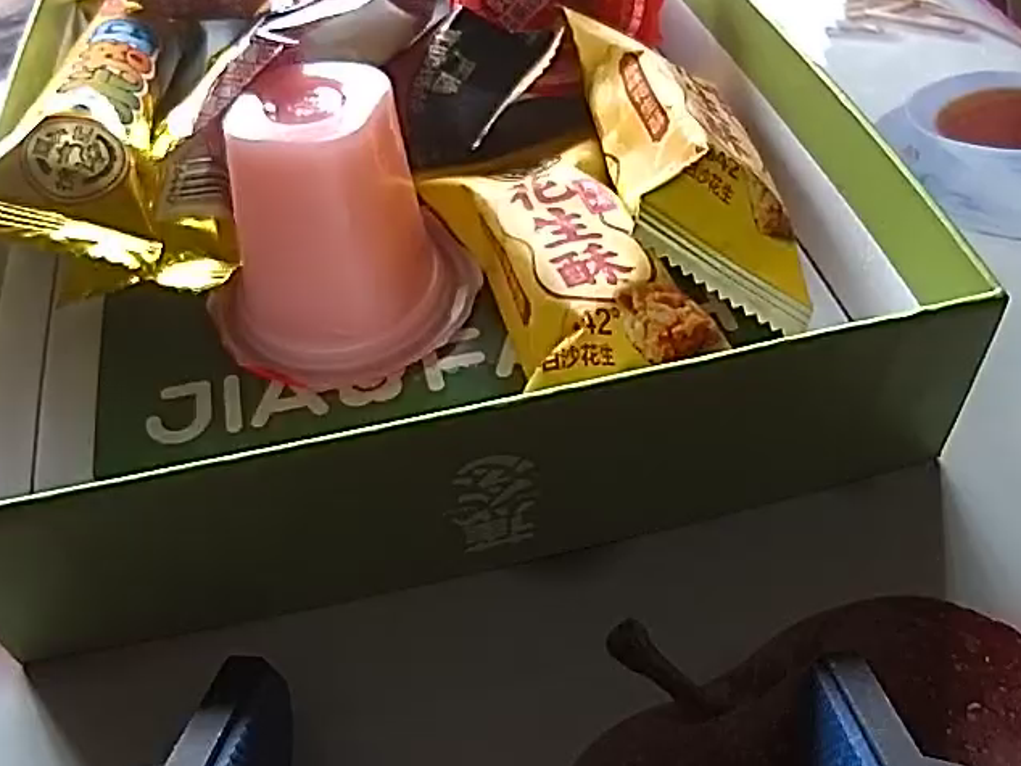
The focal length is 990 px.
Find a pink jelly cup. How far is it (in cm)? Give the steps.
Pixel: (347, 287)
Edge pixels: (248, 88), (383, 380)
Size in the image = √((383 − 248)² + (380 − 88)²) = 322 px
True size ≈ 5.3 cm
Distance from the camera = focal length × true size / size in the image = 990 × 5.3 / 322 = 16.3 cm
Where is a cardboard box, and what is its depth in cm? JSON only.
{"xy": [392, 496], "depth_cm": 11.9}
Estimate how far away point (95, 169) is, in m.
0.149
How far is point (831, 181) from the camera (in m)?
0.166
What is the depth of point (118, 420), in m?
0.156
